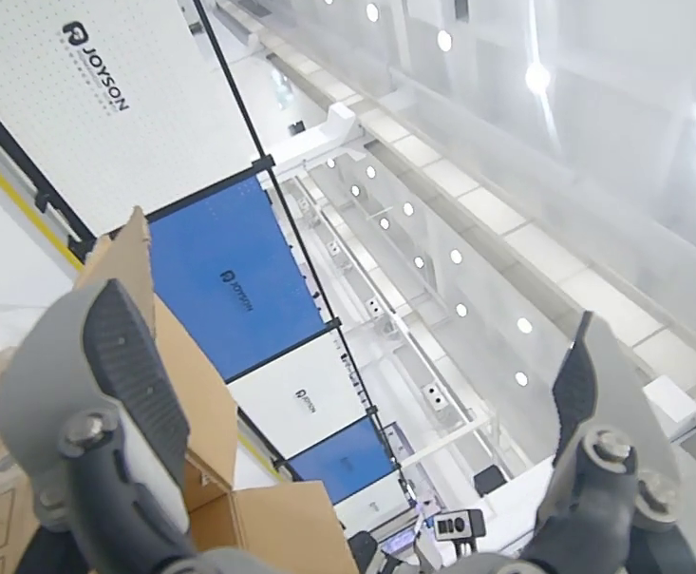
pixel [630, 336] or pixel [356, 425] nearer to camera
Between pixel [356, 425] and pixel [630, 336], the nearer to the camera turns out to be pixel [356, 425].
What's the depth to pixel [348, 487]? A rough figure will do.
Measured from the camera, pixel [348, 487] is 16 ft away.
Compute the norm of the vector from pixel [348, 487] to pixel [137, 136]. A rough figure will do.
distance from pixel [348, 487] to pixel [137, 136] is roughly 14 ft
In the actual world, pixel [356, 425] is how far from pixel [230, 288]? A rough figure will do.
Between pixel [356, 425] and pixel [230, 288], the distance is 7 ft.
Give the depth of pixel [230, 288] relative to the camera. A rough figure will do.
Pixel [230, 288] appears at a camera distance of 10 ft.
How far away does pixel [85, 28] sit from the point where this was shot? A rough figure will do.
Looking through the camera, pixel [85, 28] is about 6 ft away.
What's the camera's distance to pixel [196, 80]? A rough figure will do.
From the viewpoint of this photo, pixel [196, 80] is 7 ft away.
